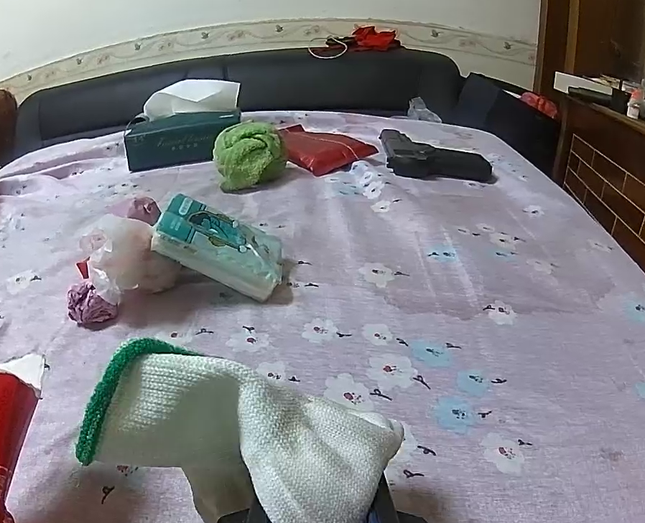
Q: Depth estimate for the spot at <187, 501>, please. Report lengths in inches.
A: ~5.5 inches
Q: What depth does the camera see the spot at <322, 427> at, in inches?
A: ~3.9 inches
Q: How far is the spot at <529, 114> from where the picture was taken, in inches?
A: ~46.6 inches
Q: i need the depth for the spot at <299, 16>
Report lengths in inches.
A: ~61.9 inches
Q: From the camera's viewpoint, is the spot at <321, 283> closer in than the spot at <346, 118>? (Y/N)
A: Y
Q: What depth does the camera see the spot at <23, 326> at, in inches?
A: ~9.3 inches
